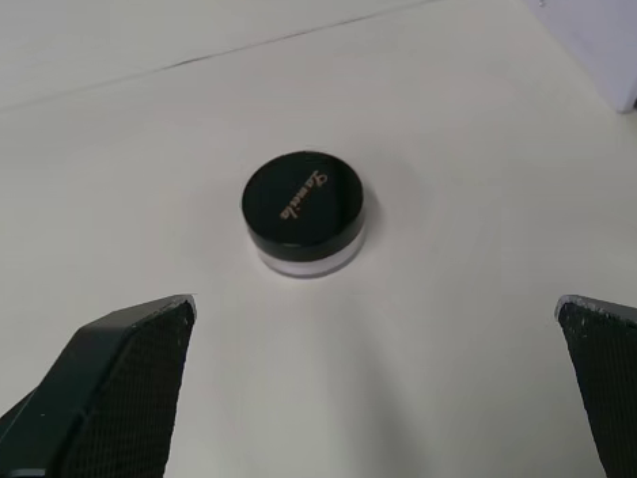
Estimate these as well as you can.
> Please tell me the depth of the surface at 273,414 as seen from the camera. (Unit: inches)
8.1
> Please tell me the depth of the loose compact near 304,211 as seen from the camera. (Unit: inches)
9.4
> Please tell me the depth of the surface at 596,88 as seen from the camera. (Unit: inches)
11.5
> Please tell me the depth of the surface at 606,87 as seen from the camera. (Unit: inches)
11.1
